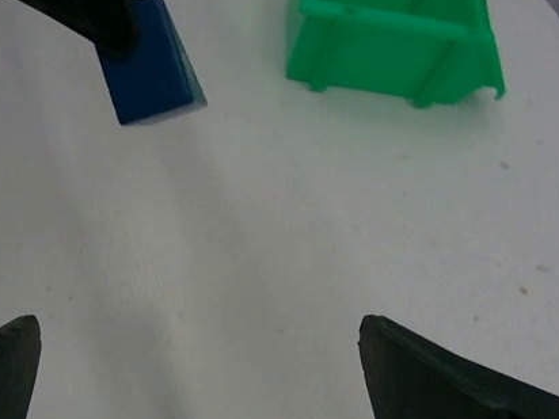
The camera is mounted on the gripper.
if the hand moves 7 cm straight ahead, does it still fall short of the small blue block
=> Yes
side-to-side offset of the small blue block from fingertips
Answer in cm. Digits only. Count right as positive.
=> -2.0
